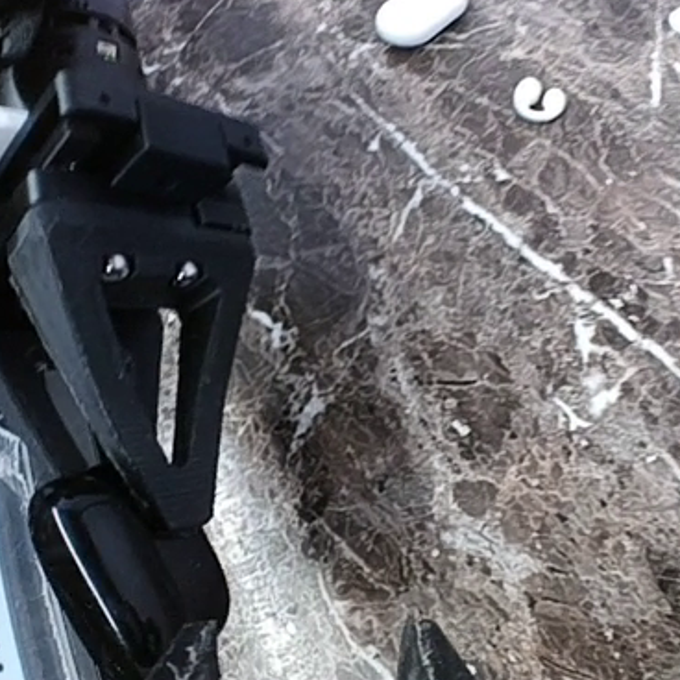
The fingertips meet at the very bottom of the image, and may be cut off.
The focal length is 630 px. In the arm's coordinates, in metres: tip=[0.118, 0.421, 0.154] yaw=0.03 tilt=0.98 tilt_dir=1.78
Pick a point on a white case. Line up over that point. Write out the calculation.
White case: at (422, 10)
Spot straight below the gripper: (406, 648)
Offset right in the picture ≈ 0.041 m
Offset up in the picture ≈ 0.339 m
Picture right, in the arm's axes = (cos(yaw), sin(yaw)) = (cos(0.03), sin(0.03)) = (1.000, 0.030)
Picture up, in the arm's axes = (-sin(yaw), cos(yaw)) = (-0.030, 1.000)
Move = offset right × picture right + offset up × picture up = 0.041 × (1.000, 0.030) + 0.339 × (-0.030, 1.000) = (0.031, 0.340) m
Goal = tip + move = (0.118, 0.421) + (0.031, 0.340) = (0.149, 0.761) m
Length of the move = √(0.031² + 0.340²) = 0.341 m
Lined up before the move (within 0.02 m)? 0.341 ≥ 0.02, so no
